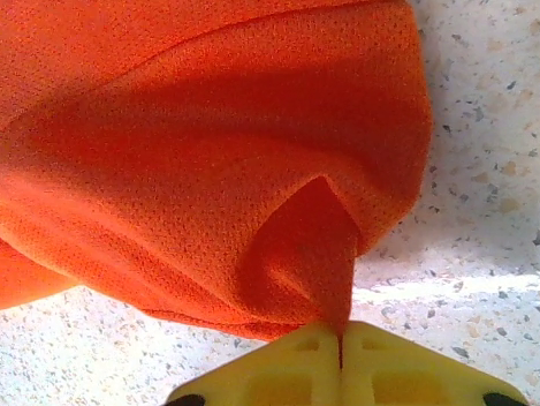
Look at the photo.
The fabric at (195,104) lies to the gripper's left.
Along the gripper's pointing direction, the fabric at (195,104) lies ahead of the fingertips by 1.8 inches.
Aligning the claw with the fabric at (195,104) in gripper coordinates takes 1.5 inches left and 1.5 inches up.
